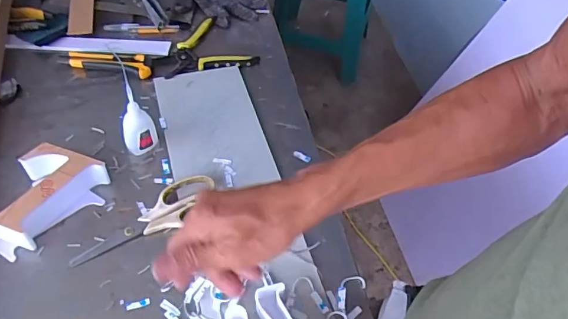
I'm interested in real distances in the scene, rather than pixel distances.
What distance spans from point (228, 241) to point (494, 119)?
0.235 m

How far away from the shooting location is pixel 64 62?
2.412 ft

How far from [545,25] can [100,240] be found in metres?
1.219

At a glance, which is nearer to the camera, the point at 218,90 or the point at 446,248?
the point at 218,90

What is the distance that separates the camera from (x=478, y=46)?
1.319 metres

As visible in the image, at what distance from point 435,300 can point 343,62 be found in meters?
1.618

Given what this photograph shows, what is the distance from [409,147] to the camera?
1.251ft

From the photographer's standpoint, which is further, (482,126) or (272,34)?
(272,34)

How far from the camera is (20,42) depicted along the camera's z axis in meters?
0.760

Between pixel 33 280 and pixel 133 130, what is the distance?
0.215 metres

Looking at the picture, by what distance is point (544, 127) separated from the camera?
394mm

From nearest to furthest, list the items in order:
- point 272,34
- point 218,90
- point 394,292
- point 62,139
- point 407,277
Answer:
point 394,292 < point 62,139 < point 218,90 < point 272,34 < point 407,277

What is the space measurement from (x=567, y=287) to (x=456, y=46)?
201.3 centimetres

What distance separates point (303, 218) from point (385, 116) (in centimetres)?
157.6

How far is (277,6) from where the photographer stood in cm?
198.2

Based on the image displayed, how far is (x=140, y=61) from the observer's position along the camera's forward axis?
0.740 m

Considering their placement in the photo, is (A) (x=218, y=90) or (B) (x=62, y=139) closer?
(B) (x=62, y=139)

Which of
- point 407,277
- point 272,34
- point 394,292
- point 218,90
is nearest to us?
point 394,292

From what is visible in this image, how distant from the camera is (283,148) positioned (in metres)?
0.676

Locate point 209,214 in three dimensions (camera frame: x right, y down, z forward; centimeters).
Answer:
(-5.7, 4.2, 35.7)

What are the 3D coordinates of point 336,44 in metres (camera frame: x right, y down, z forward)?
(0.214, -0.468, 1.903)

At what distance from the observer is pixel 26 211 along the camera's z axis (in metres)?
0.533

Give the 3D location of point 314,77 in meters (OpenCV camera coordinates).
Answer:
(0.119, -0.318, 1.811)
